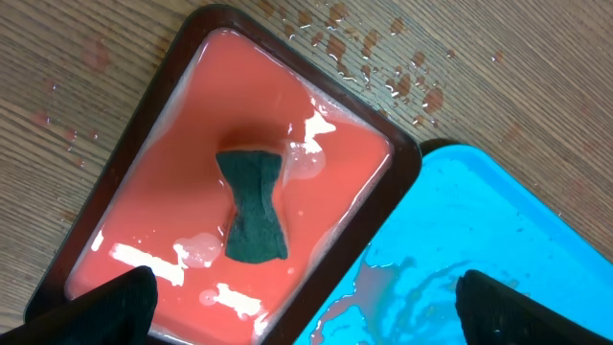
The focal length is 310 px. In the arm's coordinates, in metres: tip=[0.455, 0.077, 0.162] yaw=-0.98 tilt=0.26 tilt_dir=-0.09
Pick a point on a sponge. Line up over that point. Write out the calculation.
Sponge: at (250, 168)
Going straight down, the gripper lands at: (275, 172)
Offset right in the picture ≈ -0.018 m
Offset up in the picture ≈ 0.004 m
Picture right, in the arm's axes = (cos(yaw), sin(yaw)) = (cos(-0.98), sin(-0.98)) = (0.557, -0.830)
Picture up, in the arm's axes = (-sin(yaw), cos(yaw)) = (0.830, 0.557)
Move = offset right × picture right + offset up × picture up = -0.018 × (0.557, -0.830) + 0.004 × (0.830, 0.557) = (-0.007, 0.017) m
New position = tip + move = (0.455, 0.077) + (-0.007, 0.017) = (0.448, 0.094) m
Length of the move = √((-0.007)² + 0.017²) = 0.018 m
Lined up before moving (within 0.02 m)? 0.018 < 0.02, so yes
